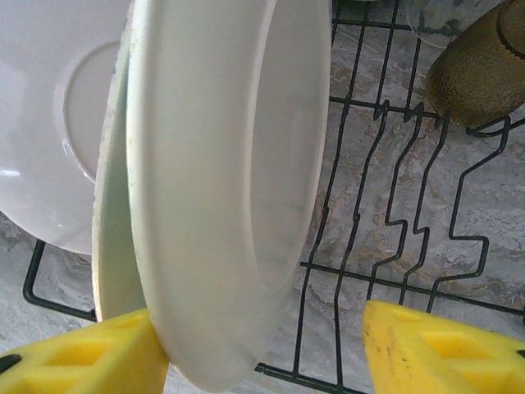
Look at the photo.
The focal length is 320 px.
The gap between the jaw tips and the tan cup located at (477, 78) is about 0.223 m.
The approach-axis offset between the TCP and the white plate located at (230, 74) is 0.022 m.
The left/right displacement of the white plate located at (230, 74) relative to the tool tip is 0.010 m left.
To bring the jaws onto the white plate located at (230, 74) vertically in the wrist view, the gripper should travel 0.065 m up.
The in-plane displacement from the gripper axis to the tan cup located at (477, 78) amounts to 0.145 m right and 0.053 m up.
